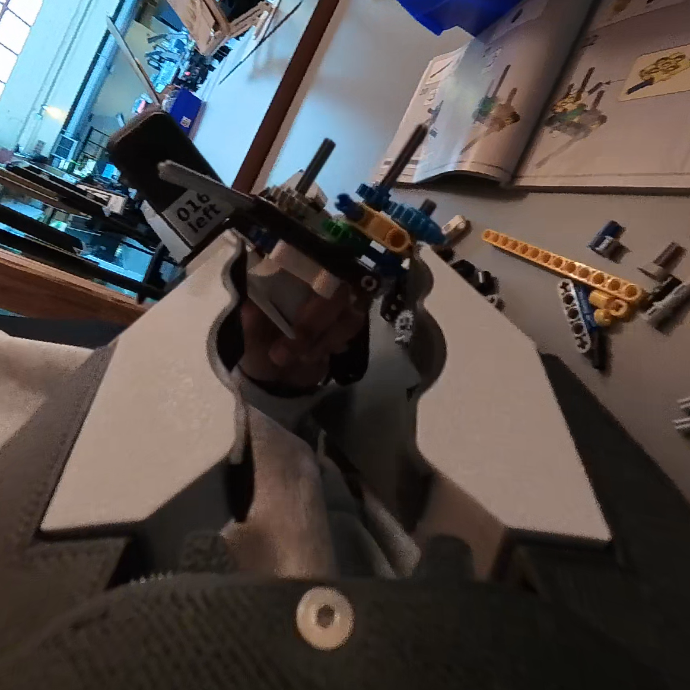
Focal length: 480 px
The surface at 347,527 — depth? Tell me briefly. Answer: Around 27.2 centimetres.
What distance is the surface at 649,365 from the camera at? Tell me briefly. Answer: Depth: 19.4 centimetres.
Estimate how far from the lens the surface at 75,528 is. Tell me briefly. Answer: Roughly 6.4 centimetres.
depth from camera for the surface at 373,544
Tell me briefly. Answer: 26.9 centimetres.
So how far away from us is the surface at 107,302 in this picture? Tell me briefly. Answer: Somewhere near 185.4 centimetres.
